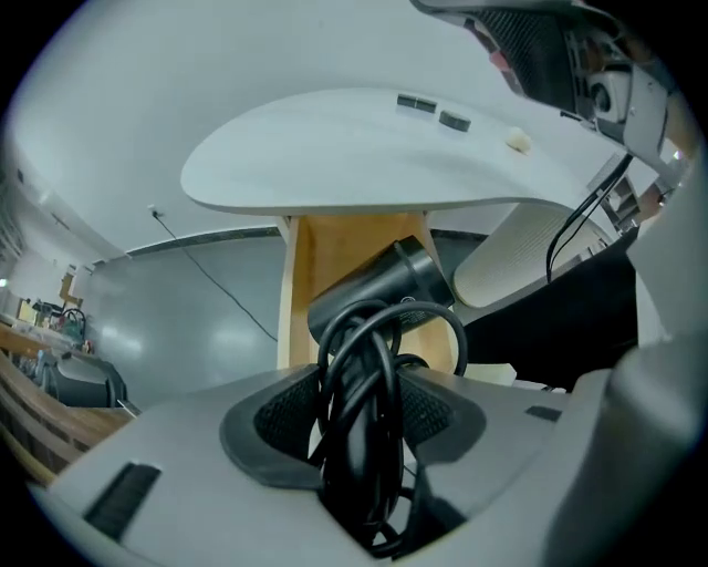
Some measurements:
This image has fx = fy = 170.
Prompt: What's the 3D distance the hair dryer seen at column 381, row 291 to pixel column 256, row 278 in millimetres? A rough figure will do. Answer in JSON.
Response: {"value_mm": 985}

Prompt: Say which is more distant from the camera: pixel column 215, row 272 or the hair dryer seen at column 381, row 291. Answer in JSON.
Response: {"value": "pixel column 215, row 272"}

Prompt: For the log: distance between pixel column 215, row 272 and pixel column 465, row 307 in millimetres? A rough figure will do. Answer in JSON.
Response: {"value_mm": 1562}

